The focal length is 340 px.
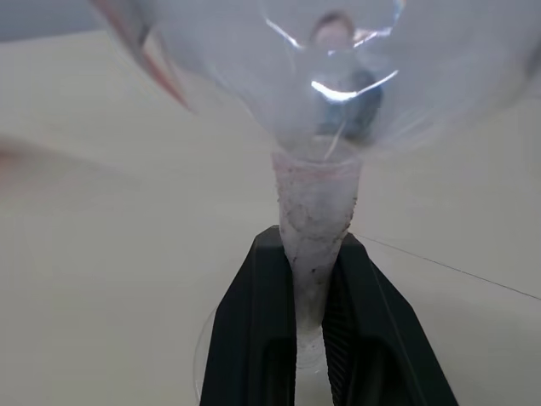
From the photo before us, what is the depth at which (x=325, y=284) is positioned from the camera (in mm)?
73

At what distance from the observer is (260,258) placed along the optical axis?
0.07 m

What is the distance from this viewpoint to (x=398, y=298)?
0.215ft

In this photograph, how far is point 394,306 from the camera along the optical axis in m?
0.06

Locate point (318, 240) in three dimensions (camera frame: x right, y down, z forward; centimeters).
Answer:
(0.9, 0.7, 6.6)

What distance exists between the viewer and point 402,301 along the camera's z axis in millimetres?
65

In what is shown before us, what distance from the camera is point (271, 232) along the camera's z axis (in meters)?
0.08

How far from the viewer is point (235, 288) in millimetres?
65

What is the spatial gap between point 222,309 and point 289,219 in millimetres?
22

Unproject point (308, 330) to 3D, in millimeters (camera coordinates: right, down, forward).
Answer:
(9, 30, 79)

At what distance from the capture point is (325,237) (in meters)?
0.07

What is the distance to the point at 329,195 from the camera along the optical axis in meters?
0.07

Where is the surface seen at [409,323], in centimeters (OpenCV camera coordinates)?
(2.6, 2.3, 6.3)
